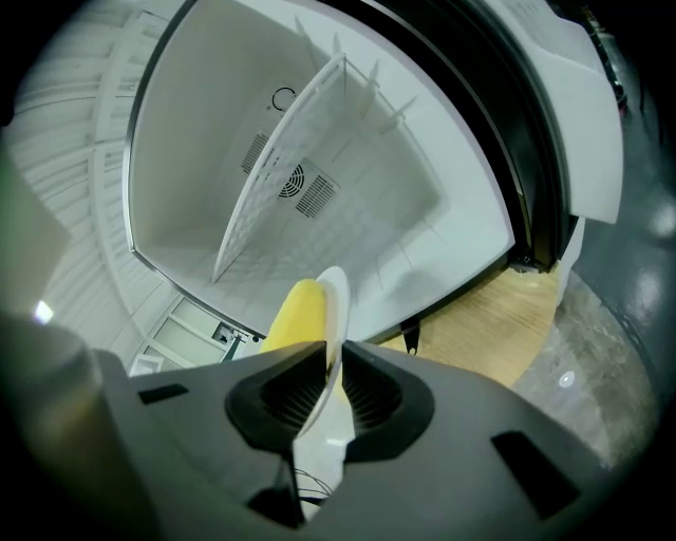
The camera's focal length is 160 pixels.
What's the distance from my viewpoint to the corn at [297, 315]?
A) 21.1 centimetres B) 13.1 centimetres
B
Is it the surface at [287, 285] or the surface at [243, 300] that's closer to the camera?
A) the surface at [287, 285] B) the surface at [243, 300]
B
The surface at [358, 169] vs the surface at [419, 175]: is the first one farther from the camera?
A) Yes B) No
A
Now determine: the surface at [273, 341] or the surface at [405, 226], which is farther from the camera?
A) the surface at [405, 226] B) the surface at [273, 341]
A
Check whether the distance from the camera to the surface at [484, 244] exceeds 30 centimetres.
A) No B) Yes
A
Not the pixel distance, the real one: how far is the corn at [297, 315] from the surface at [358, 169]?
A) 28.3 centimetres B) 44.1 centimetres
A
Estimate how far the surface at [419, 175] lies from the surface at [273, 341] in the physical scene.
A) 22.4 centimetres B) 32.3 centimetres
B
